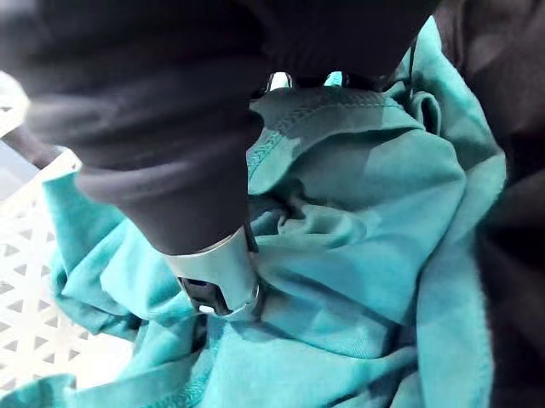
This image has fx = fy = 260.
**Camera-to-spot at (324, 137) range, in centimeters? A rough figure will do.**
roughly 11 centimeters

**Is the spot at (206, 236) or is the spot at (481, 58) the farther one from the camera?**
the spot at (481, 58)

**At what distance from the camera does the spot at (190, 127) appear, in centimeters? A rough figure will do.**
roughly 5 centimeters

